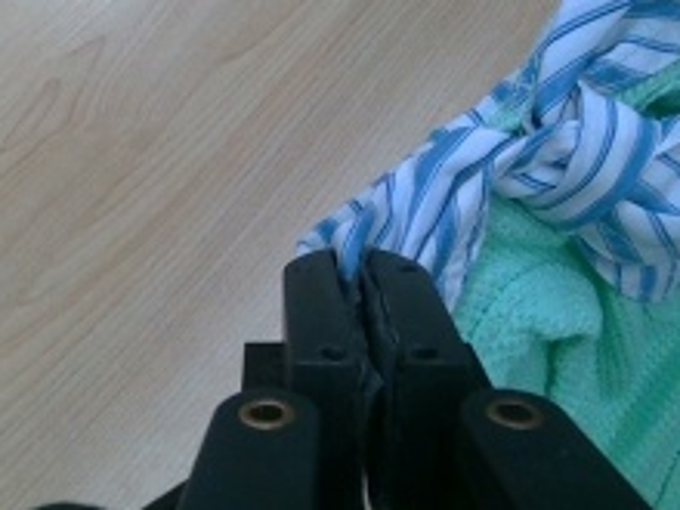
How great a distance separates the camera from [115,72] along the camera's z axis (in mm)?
249

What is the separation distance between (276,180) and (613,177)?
14.4cm

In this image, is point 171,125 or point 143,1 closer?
point 171,125

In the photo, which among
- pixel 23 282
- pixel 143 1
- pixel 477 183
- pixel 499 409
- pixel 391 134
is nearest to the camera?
pixel 499 409

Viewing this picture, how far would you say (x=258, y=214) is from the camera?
22.7cm

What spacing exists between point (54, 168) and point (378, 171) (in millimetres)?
116

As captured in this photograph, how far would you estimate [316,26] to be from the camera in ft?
0.85

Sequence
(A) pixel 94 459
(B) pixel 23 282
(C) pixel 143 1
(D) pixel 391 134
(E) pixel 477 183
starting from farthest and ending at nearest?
(C) pixel 143 1, (D) pixel 391 134, (B) pixel 23 282, (A) pixel 94 459, (E) pixel 477 183

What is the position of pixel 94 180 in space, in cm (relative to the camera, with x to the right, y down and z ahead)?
(-8.7, -2.6, 23.0)

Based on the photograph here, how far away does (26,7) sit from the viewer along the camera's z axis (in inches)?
10.27

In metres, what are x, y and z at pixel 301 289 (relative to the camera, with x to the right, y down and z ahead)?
(-0.006, 0.005, 0.094)

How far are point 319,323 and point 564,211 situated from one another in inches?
1.82

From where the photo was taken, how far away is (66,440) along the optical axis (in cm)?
19.6

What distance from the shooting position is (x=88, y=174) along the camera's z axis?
0.23 meters

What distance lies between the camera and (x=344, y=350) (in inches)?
3.15

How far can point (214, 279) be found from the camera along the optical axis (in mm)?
217

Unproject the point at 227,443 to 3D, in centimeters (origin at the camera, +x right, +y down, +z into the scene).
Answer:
(-1.1, 1.9, 6.6)

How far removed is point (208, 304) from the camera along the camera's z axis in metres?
0.21

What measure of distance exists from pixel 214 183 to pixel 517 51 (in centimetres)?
12.2

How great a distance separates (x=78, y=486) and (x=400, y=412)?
151mm

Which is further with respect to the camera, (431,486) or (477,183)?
(477,183)

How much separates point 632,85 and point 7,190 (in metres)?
0.20
